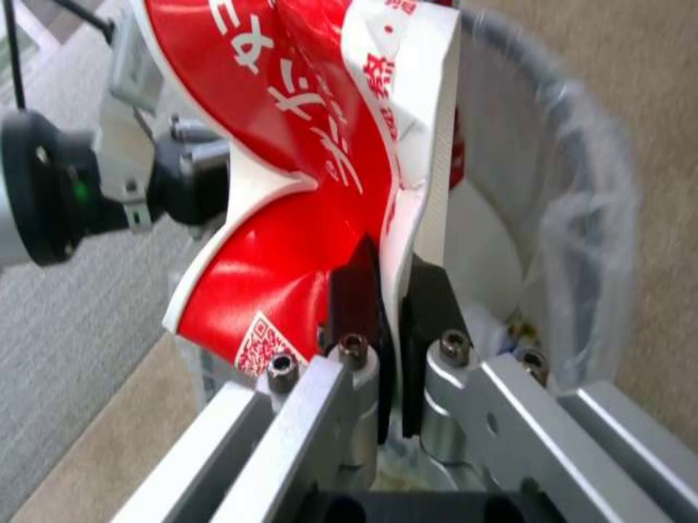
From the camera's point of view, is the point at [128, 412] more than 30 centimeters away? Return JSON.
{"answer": true}
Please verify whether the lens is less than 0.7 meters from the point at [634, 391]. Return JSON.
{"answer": true}
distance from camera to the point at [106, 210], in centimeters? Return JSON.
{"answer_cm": 21.0}
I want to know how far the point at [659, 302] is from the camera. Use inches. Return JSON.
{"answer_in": 15.1}
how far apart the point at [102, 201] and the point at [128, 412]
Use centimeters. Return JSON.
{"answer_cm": 53.6}
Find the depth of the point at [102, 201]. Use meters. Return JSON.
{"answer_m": 0.208}
